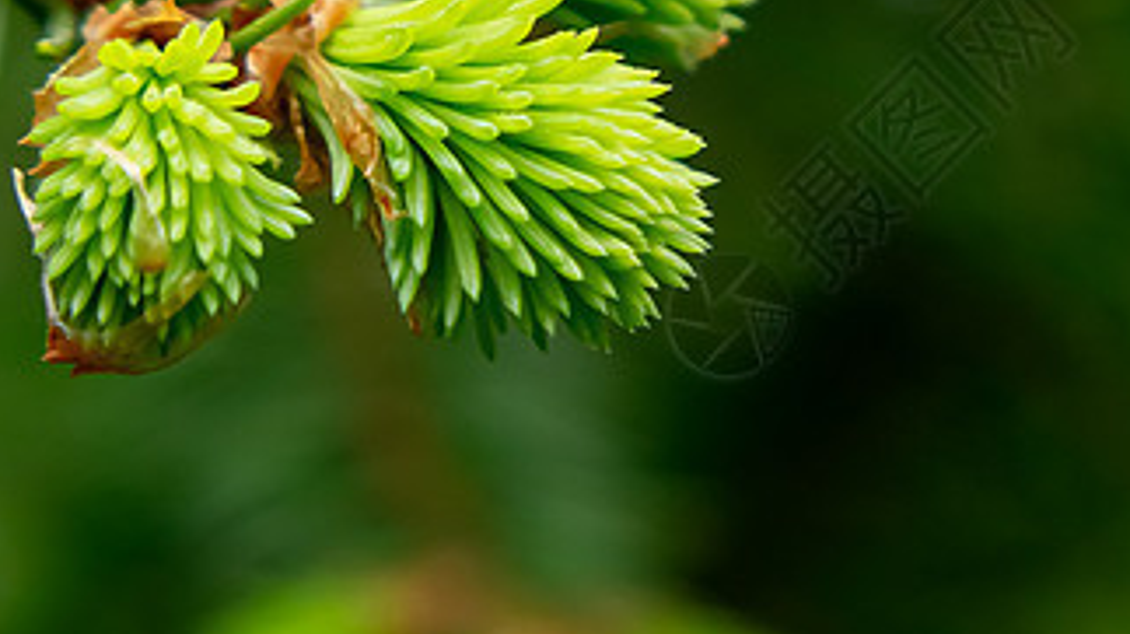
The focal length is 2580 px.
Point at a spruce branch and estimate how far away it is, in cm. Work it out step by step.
Position in the image: (505, 159)
Endpoints: (344, 22), (680, 285)
Apparent size = √((680 - 344)² + (285 - 22)²) = 427 px
Actual size ≈ 2.9 cm
Distance = focal length · actual size / apparent size = 2580 · 2.9 / 427 = 17.5 cm
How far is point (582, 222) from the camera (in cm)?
18.0
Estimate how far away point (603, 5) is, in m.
0.194
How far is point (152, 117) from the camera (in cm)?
17.5
